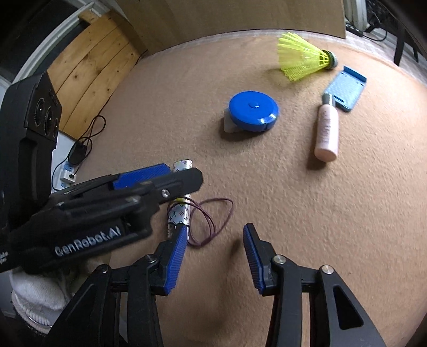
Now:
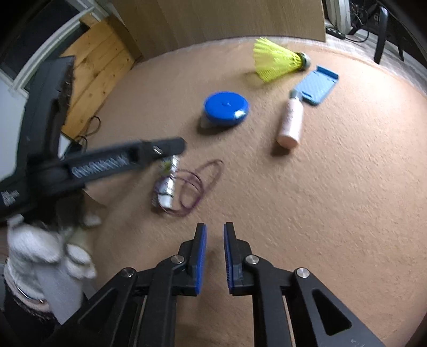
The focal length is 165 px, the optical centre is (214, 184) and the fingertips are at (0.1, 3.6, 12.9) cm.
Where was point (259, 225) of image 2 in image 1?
[294, 246]
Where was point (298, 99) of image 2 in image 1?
[332, 105]
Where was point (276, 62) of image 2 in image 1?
[304, 60]
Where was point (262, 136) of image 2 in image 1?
[296, 145]
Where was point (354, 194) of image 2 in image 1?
[384, 212]
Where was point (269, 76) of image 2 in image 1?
[297, 75]
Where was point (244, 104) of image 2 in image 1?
[273, 107]
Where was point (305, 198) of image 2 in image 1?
[341, 217]
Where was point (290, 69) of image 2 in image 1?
[319, 68]
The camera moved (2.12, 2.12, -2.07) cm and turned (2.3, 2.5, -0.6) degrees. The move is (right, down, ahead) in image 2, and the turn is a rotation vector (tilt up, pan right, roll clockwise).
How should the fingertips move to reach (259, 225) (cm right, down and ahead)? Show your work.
In image 1: (294, 246)
Lens distortion: too large to triangulate
Depth by eye ≈ 13.9 cm
Right of the camera ≈ 4.0 cm
Down from the camera ≈ 3.6 cm
From the fingertips = (right, down, depth) − fingertips = (4.0, 3.6, 13.9) − (0.1, 3.6, 12.9) = (3.9, 0.0, 1.0) cm
Would closing now pinch that exact spot? maybe
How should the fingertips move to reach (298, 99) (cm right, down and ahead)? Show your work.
In image 1: (332, 105)
Lens distortion: too large to triangulate
Depth by eye ≈ 15.3 cm
Right of the camera ≈ 9.7 cm
Down from the camera ≈ -9.7 cm
From the fingertips = (right, down, depth) − fingertips = (9.7, -9.7, 15.3) − (0.1, 3.6, 12.9) = (9.6, -13.3, 2.4) cm
Would closing now pinch that exact spot? no
